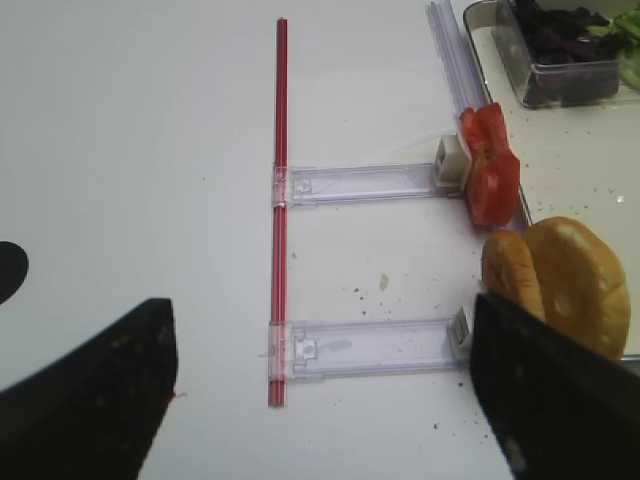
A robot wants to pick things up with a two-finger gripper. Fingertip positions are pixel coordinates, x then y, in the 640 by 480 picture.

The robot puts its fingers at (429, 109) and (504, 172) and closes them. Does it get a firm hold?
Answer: No

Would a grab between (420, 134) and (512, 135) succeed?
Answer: Yes

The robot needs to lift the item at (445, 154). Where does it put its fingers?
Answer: [[431, 141], [523, 189]]

